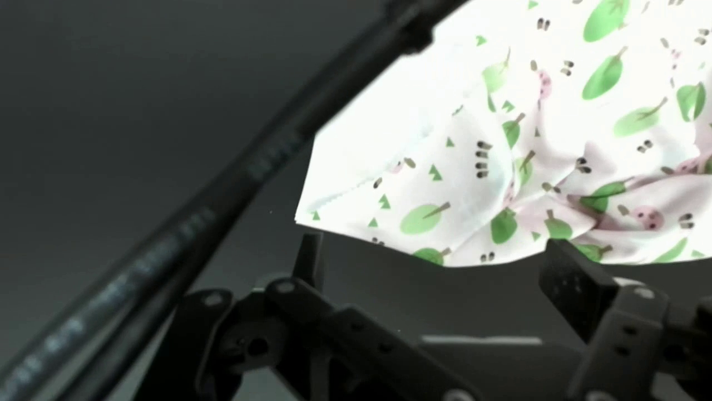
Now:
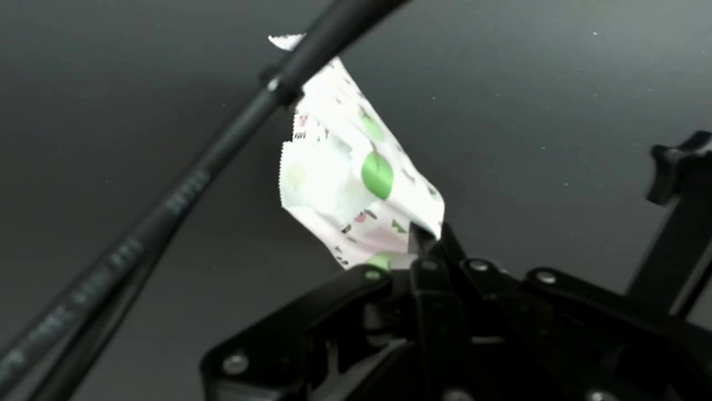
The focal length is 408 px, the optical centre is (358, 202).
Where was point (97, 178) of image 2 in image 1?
[263, 205]
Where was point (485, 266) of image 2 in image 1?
on the gripper
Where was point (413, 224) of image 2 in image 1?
moved
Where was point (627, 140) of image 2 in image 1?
out of view
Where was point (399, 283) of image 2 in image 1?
on the gripper
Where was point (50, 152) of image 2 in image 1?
[206, 169]
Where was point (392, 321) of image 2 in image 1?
on the gripper
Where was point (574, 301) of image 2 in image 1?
on the gripper
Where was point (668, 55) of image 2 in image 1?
out of view
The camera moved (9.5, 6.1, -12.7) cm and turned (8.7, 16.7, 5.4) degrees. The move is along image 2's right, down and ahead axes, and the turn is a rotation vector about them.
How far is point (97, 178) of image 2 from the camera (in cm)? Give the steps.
Same point in image 1: (263, 205)
Lens distortion: small
With the camera's turn undone = (263, 205) rotated by (-8.7, -16.7, -5.4) degrees = (126, 289)
Shift in y = 289 - 178 = 111 px
Pixels from centre = 289 - 202 = 87 px
Depth = (focal length · move down - pixels from centre · move ahead) / shift = (408 · 6.1 - 87 · (-12.7)) / 111 = (2488.8 - (-1104.9)) / 111 = 3593.7 / 111 = 32.4 cm
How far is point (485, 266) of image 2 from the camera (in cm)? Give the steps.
Same point in image 1: it moves with the camera, so can't triangulate
Depth by eye ≈ 12.8 cm
